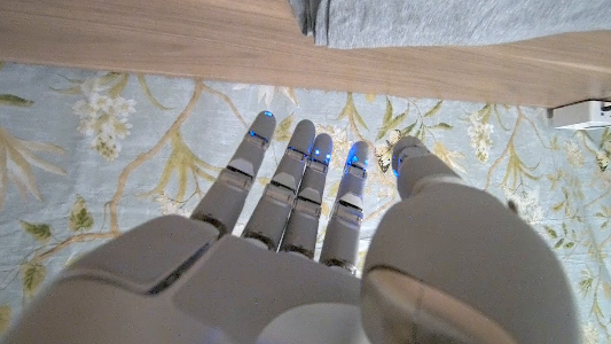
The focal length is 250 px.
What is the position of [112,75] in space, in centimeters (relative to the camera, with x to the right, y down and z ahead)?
(-26.5, -12.2, 37.6)

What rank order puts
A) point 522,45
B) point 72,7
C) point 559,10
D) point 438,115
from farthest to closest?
point 438,115, point 522,45, point 72,7, point 559,10

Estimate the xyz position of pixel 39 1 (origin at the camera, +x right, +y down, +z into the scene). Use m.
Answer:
(-0.225, -0.132, 0.239)

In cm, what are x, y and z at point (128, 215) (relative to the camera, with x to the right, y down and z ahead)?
(-24.7, 5.7, 36.7)

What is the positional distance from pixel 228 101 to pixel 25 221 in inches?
11.68

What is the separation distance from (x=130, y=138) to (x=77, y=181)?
8.3 cm

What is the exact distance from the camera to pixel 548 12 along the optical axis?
19.5cm

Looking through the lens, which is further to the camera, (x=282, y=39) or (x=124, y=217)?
(x=124, y=217)

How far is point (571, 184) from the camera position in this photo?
61.3 centimetres

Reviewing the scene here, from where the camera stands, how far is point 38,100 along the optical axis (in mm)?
355

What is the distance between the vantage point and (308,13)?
23.6cm

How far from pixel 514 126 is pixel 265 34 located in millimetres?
593

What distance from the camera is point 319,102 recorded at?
1.468 feet

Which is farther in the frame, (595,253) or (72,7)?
(595,253)

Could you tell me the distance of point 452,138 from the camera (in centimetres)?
51.7

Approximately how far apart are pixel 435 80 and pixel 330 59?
0.194 meters

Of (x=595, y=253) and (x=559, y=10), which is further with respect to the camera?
(x=595, y=253)

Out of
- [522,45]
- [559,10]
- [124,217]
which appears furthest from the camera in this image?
[124,217]

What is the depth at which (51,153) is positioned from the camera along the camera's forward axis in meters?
0.353

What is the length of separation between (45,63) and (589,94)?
0.921 metres

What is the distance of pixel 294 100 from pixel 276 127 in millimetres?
53

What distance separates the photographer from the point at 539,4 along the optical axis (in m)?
0.190

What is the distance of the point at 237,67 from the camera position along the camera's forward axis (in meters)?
0.362
